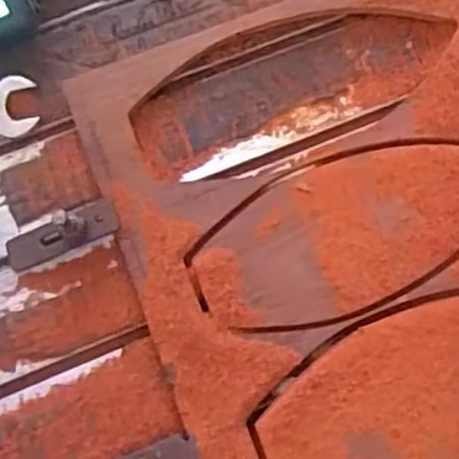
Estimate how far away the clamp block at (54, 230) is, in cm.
63.0
